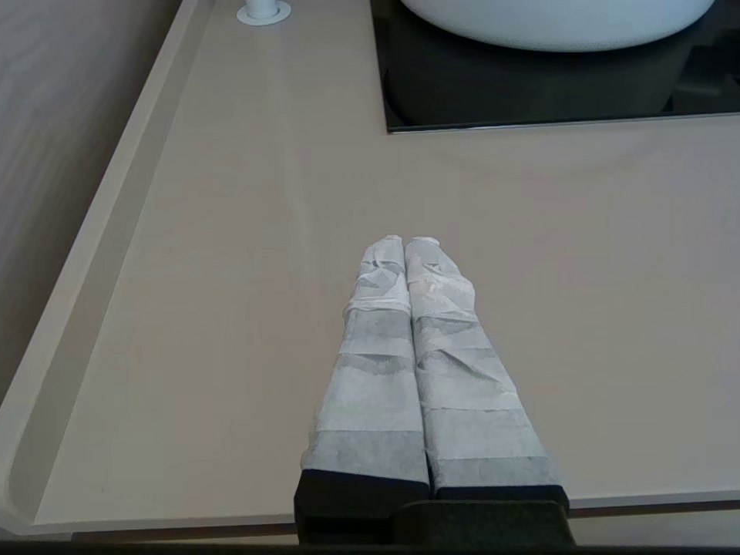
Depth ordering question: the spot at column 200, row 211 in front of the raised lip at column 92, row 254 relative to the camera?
No
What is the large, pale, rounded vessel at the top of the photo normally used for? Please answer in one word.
cooking
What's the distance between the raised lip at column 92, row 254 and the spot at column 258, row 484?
About 6.5 inches
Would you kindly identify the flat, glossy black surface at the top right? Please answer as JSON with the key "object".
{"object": "cooktop"}
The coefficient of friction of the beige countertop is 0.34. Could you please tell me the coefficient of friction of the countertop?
0.34
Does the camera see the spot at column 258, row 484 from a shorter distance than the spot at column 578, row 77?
Yes
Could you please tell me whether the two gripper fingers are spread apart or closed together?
closed together
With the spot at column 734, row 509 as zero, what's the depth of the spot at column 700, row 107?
About 6.7 inches
